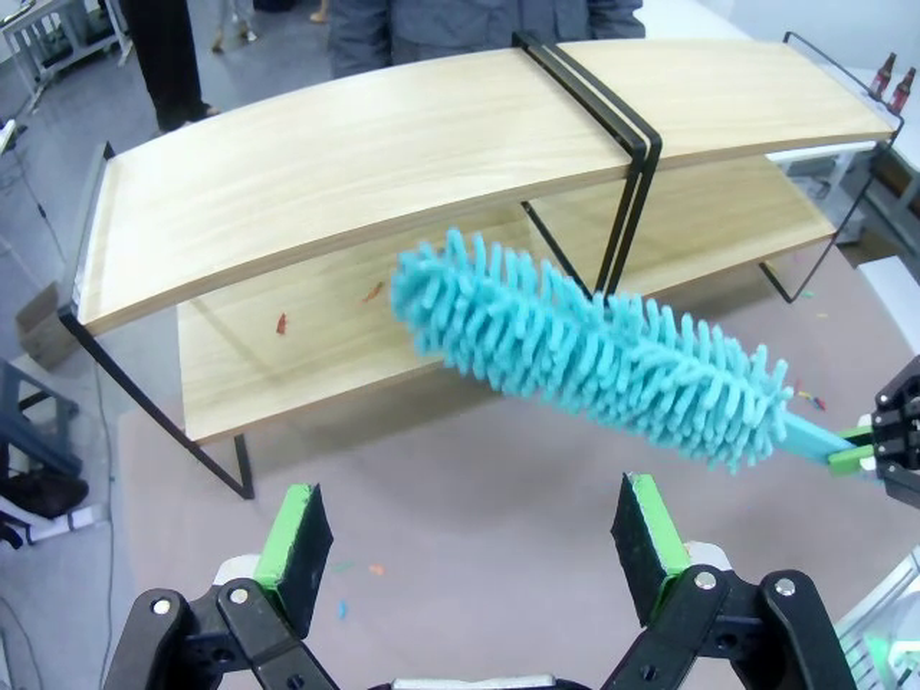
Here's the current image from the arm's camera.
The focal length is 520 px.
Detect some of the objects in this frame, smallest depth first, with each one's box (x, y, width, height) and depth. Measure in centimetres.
wooden shelf: [79, 40, 811, 294]; 33.2 cm
wooden shelf: [178, 157, 654, 284]; 48.1 cm
dark blue stool: [0, 359, 82, 118]; 122.3 cm
cardboard box: [16, 283, 62, 88]; 142.6 cm

